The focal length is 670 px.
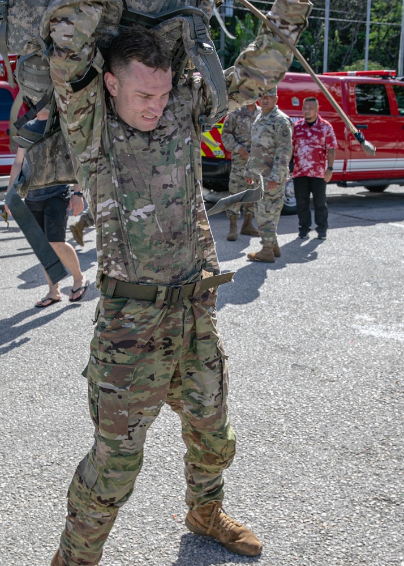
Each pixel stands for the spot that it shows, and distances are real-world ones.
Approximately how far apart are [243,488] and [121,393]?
1.35 m

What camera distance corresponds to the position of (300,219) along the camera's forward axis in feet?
31.4

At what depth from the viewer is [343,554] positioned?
292 cm

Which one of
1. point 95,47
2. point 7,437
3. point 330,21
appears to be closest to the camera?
point 95,47

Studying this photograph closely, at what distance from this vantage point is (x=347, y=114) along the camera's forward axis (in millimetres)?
11444

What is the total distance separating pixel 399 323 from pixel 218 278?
3.76 metres

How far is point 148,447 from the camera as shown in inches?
149

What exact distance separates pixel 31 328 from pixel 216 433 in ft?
11.4

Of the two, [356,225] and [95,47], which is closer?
[95,47]

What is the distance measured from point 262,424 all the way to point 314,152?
5.93 m

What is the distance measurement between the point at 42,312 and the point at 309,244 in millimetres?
4366

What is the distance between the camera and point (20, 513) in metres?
3.14

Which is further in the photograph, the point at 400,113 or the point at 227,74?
the point at 400,113

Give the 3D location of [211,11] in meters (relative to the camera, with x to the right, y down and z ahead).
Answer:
(0.04, -1.03, 2.52)

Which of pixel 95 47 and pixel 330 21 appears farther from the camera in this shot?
pixel 330 21

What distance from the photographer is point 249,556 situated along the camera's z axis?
2.88 m

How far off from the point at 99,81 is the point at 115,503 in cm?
148

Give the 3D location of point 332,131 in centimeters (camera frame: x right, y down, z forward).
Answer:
(183, -212, 944)

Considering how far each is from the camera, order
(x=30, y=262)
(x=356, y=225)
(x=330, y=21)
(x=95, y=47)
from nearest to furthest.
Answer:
(x=95, y=47) < (x=30, y=262) < (x=356, y=225) < (x=330, y=21)

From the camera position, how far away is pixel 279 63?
8.37ft

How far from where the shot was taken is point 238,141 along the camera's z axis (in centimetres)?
928

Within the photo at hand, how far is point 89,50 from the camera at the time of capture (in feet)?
6.77

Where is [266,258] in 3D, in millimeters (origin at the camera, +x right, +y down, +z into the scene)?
(771, -294, 8116)
